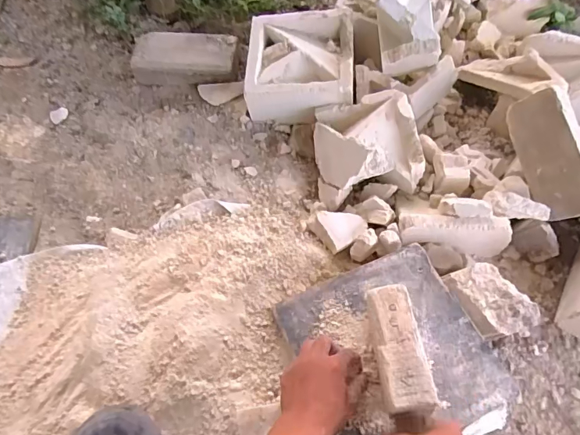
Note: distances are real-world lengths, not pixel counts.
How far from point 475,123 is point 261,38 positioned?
18.08 inches

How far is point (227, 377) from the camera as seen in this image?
58.6 centimetres

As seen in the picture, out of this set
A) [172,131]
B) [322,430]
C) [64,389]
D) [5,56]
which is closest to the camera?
[322,430]

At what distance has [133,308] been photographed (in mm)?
625

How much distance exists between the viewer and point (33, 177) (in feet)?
2.694

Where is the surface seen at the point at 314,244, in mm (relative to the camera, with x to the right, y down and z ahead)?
(39, 43, 709)

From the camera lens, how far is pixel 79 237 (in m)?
0.765

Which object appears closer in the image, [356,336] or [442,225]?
[356,336]

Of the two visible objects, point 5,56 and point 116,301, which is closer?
point 116,301

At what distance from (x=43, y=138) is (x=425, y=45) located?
734mm

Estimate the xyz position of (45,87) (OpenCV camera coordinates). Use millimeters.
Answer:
(-519, -275, 936)

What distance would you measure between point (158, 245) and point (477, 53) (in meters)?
0.758

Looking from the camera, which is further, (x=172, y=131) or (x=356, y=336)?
(x=172, y=131)

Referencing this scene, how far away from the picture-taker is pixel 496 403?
563 mm

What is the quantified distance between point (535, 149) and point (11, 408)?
84.9 centimetres

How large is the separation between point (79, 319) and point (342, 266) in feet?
1.300

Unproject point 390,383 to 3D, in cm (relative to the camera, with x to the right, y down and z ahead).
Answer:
(10.8, 17.7, 47.3)

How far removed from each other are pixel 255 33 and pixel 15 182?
1.747ft

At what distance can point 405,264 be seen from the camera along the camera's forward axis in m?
0.657

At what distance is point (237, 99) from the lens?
882mm

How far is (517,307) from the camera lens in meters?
0.610

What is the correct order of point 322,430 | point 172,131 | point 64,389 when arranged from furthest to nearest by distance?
point 172,131, point 64,389, point 322,430

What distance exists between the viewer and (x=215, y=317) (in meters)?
0.610
